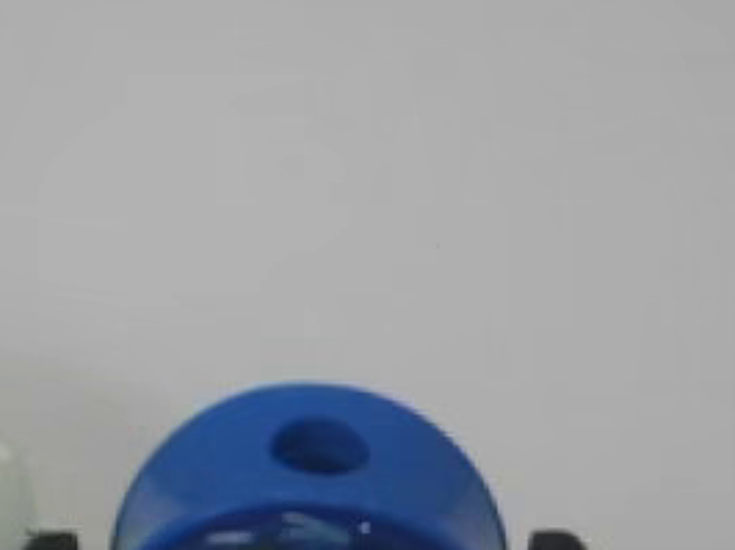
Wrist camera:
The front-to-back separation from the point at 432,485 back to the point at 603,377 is 36.4 cm.
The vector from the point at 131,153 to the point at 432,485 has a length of 47.8 cm.
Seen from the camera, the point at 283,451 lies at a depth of 11.5 cm.
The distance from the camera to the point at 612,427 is 45.8 cm.
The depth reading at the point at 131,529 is 11.5 cm.
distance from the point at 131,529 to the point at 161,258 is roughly 40.8 cm
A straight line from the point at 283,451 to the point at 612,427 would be 35.6 cm long.
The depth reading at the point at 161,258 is 51.8 cm.
